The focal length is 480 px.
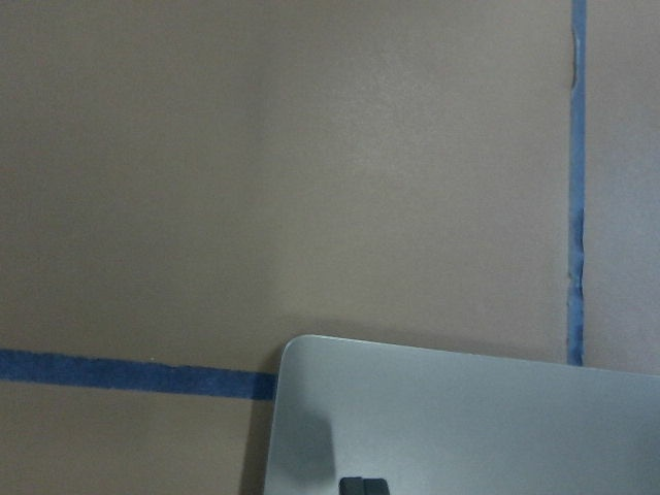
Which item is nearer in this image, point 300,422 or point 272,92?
point 300,422

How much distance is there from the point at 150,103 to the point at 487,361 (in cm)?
17.2

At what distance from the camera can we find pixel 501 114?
23.5 centimetres

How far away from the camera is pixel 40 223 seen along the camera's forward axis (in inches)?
6.51

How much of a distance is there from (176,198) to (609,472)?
0.226 m

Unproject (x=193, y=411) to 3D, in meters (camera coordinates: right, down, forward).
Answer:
(-0.049, 0.058, 0.173)

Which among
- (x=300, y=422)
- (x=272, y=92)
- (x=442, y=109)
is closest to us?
(x=300, y=422)

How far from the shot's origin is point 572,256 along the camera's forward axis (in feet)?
0.782

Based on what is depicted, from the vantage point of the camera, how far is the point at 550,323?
22.9 centimetres

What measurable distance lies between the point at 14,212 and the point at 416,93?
0.169m

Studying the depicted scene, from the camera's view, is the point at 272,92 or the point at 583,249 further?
the point at 583,249

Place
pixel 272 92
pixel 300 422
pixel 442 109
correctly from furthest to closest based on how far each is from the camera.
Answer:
pixel 442 109 → pixel 272 92 → pixel 300 422

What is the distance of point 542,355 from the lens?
0.225m

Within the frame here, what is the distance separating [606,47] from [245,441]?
274 mm

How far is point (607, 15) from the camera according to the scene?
26.7cm

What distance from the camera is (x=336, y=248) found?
199 millimetres

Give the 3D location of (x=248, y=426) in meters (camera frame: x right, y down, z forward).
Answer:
(-0.031, 0.065, 0.178)

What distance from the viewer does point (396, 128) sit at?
21.5cm

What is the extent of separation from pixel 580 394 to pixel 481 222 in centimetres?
9.1

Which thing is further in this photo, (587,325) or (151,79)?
(587,325)

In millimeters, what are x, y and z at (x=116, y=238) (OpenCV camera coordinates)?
(-77, -4, 172)

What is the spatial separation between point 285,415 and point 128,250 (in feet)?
0.271

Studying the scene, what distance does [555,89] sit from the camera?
9.78 inches
